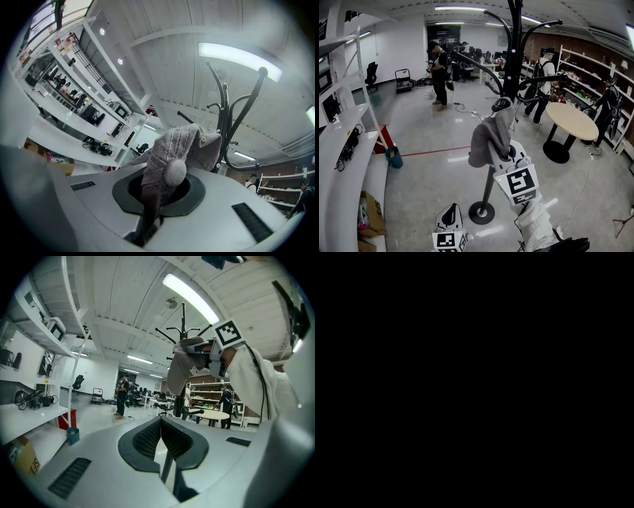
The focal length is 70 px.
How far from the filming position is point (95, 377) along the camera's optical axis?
145.18 inches

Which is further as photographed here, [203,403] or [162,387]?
[162,387]

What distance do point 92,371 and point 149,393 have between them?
3808 millimetres

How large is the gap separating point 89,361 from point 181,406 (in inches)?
210.77

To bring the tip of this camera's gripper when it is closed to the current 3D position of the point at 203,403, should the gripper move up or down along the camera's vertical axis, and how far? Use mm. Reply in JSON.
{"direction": "down", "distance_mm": 1116}

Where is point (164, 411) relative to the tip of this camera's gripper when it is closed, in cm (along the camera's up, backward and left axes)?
(-141.8, -333.9, -30.7)

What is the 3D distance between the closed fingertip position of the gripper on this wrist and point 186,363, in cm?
20.5

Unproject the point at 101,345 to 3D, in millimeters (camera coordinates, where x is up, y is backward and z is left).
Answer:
(1651, -2692, 2590)

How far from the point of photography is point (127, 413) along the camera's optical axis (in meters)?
3.014

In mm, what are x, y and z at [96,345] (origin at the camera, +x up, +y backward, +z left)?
(1503, -2412, 2575)

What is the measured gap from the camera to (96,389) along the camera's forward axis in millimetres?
3281

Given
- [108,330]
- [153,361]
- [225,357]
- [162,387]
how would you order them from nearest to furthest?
1. [225,357]
2. [108,330]
3. [153,361]
4. [162,387]

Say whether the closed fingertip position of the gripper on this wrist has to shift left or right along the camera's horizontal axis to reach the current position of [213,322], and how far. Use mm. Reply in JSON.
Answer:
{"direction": "right", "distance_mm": 1032}

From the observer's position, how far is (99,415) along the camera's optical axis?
84.47 inches

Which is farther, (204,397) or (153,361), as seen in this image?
(153,361)

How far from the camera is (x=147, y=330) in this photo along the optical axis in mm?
1903

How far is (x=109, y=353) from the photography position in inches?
130.23

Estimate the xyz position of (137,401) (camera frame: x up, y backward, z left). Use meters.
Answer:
(-1.363, -4.883, 1.406)

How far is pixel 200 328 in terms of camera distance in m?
1.530

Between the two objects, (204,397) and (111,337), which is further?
(204,397)

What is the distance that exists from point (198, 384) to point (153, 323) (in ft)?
11.478

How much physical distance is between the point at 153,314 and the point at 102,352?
10.581ft

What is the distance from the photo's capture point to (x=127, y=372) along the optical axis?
16.205 ft

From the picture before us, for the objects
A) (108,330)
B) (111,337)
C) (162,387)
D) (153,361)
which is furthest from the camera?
(162,387)

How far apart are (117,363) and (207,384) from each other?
5337 millimetres

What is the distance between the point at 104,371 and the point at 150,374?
2996mm

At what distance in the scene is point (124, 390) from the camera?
249.2cm
